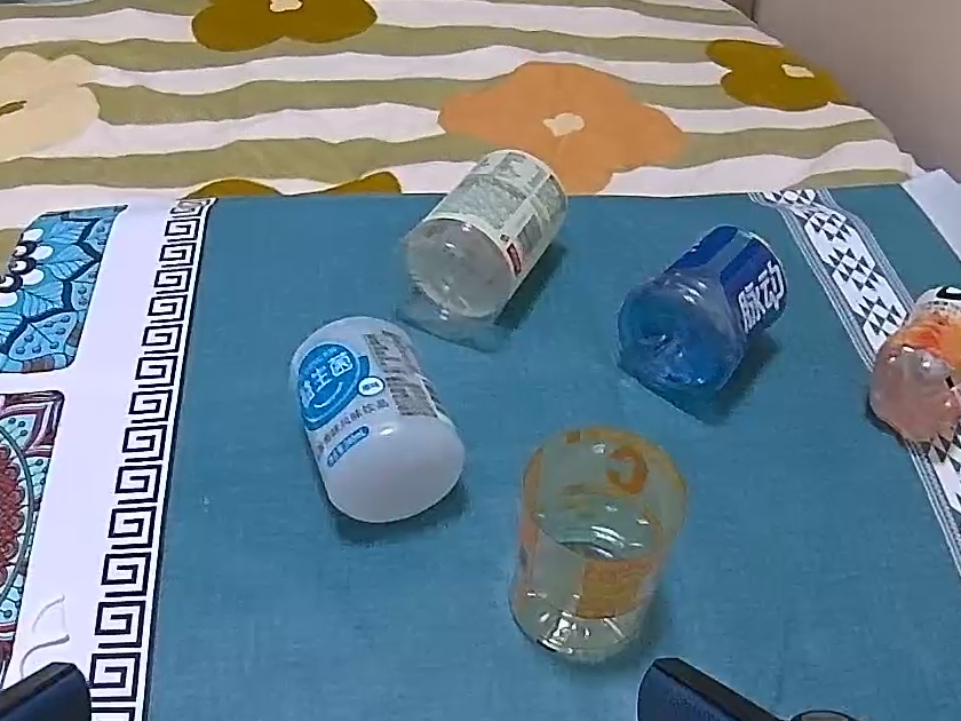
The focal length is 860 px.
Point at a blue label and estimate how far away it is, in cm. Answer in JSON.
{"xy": [333, 370], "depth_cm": 36.2}
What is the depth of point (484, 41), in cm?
103.8
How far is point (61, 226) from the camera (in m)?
0.528
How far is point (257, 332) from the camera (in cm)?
46.0
